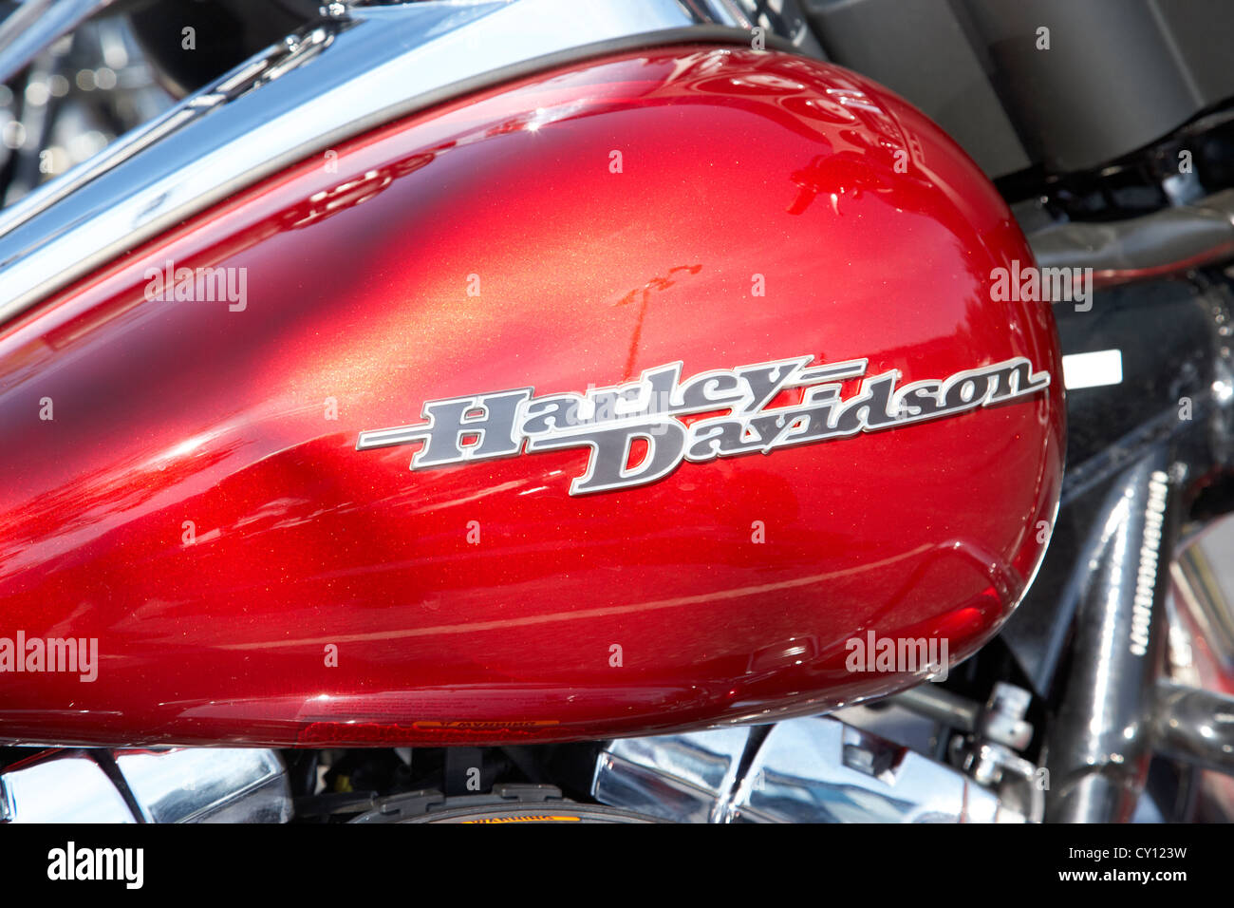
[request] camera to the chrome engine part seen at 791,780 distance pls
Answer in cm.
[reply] 55.7 cm
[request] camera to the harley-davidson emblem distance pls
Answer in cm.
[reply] 46.5 cm
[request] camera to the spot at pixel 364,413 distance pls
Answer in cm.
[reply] 45.4 cm
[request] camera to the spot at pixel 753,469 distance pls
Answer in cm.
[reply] 47.0 cm
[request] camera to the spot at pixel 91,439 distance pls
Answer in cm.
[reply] 44.8 cm
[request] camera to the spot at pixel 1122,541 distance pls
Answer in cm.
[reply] 65.5 cm
